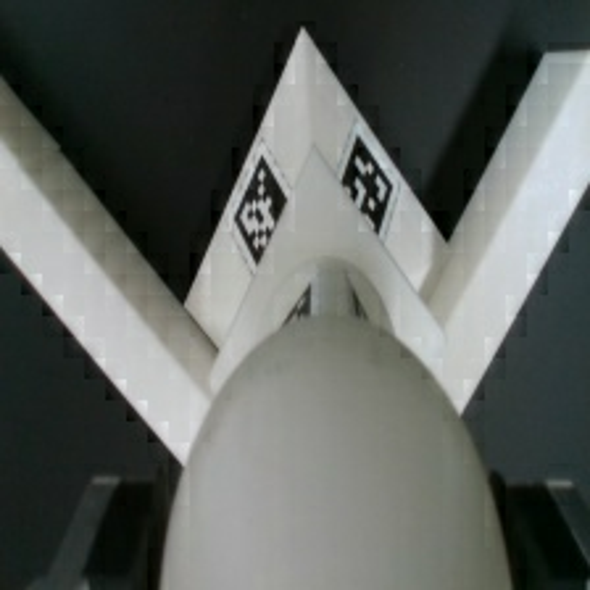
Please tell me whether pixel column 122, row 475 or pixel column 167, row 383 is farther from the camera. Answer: pixel column 122, row 475
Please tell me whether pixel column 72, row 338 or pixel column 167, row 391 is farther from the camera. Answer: pixel column 72, row 338
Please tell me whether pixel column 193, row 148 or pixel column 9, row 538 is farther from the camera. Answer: pixel column 9, row 538
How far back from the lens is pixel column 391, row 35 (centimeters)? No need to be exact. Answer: 18 cm
